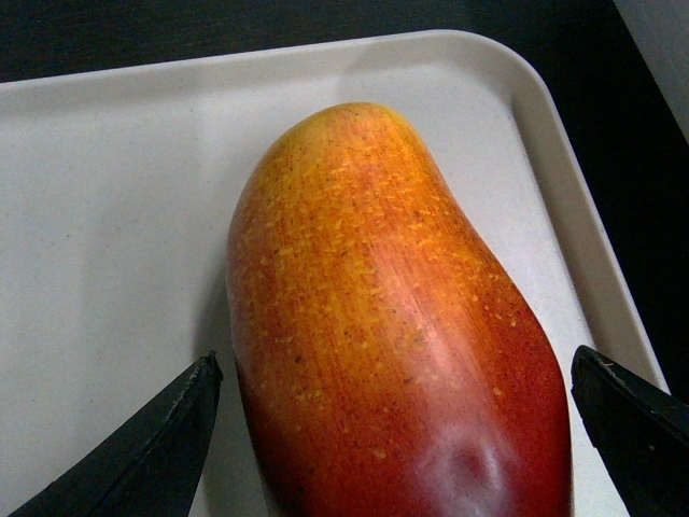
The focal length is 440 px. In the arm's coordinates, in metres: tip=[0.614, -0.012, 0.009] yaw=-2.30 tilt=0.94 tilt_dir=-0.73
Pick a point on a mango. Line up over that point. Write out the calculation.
Mango: pixel (388, 323)
Spot straight below the gripper: (393, 366)
Gap right in the image ≈ -0.003 m
Gap up in the image ≈ 0.001 m
Image right, in the arm's axes = (cos(yaw), sin(yaw)) = (cos(-2.30), sin(-2.30)) = (-0.666, -0.746)
Image up, in the arm's axes = (-sin(yaw), cos(yaw)) = (0.746, -0.666)
Move = gap right × image right + gap up × image up = -0.003 × (-0.666, -0.746) + 0.001 × (0.746, -0.666) = (0.003, 0.002) m
Target = tip + move = (0.614, -0.012) + (0.003, 0.002) = (0.617, -0.010) m
Distance to move = √(0.003² + 0.002²) = 0.004 m
Lined up already (within 0.02 m)? 0.004 < 0.02, so yes
